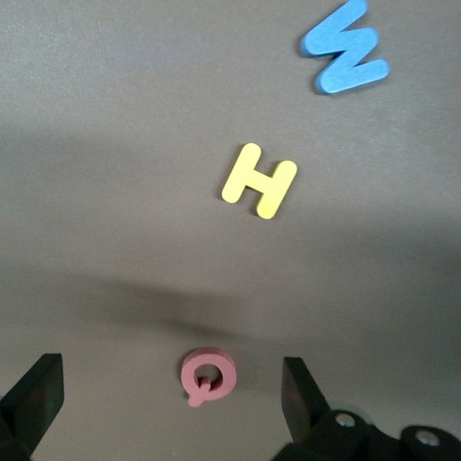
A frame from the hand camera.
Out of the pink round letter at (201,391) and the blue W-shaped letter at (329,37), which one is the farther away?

pink round letter

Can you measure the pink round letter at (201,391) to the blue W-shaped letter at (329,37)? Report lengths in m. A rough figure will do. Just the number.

0.20

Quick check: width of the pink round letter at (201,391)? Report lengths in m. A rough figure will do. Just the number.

0.03

